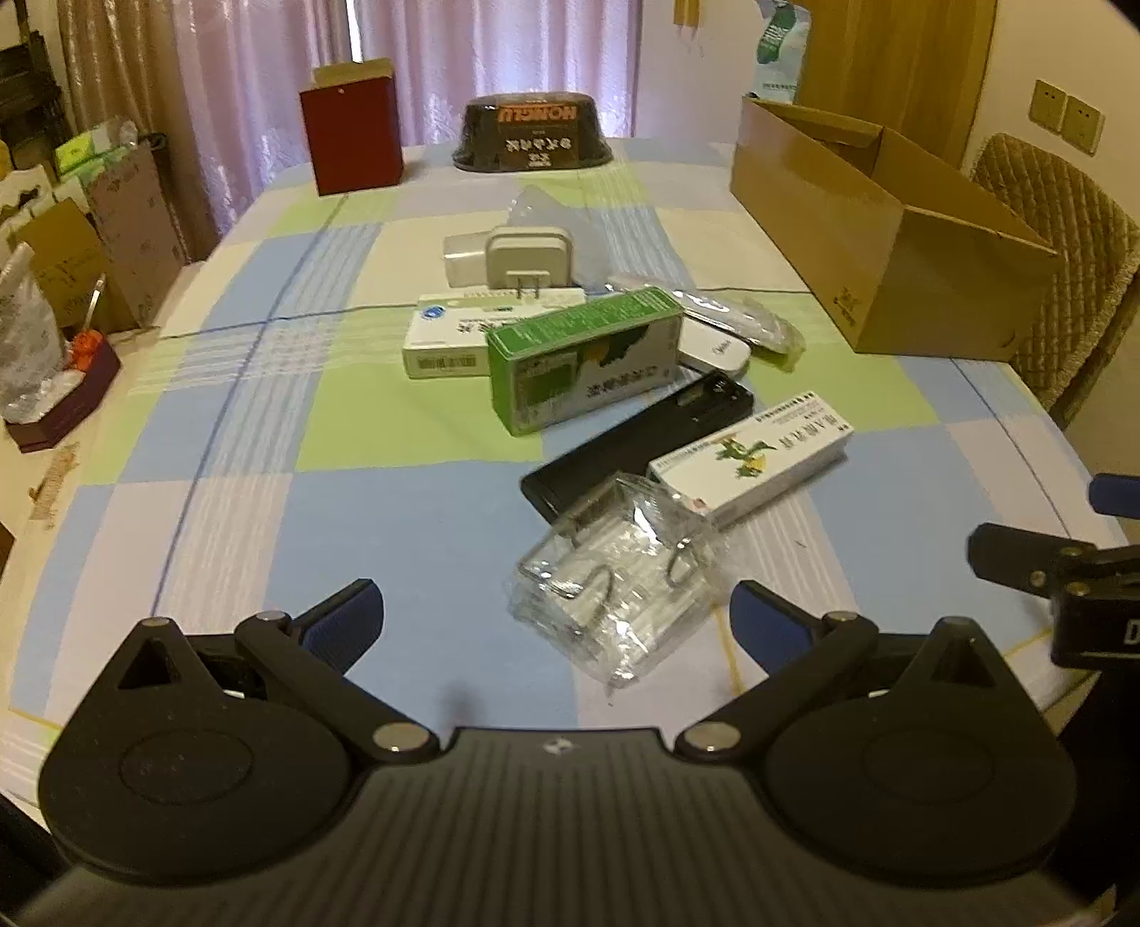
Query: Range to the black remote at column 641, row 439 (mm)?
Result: 284
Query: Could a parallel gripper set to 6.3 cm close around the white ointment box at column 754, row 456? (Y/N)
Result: Y
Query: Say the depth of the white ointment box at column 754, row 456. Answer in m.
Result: 0.256
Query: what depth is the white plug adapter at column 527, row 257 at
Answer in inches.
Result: 13.9
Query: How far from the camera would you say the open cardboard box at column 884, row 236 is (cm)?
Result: 29.8
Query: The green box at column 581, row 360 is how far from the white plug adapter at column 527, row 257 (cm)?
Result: 11.7
